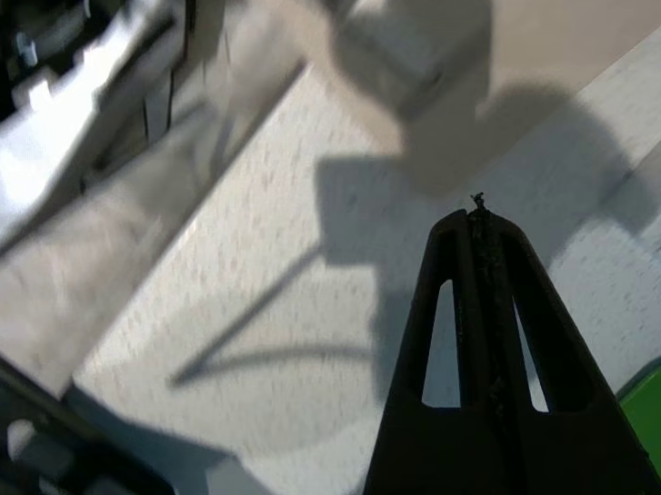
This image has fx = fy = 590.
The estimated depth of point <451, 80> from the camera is 278 millimeters.
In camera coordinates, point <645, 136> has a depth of 295 millimeters.
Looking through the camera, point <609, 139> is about 295 millimeters away.
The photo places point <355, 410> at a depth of 361 millimeters.
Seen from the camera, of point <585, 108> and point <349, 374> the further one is point <349, 374>.
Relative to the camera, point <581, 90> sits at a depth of 283 millimeters.
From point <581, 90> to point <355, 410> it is 226 millimeters.
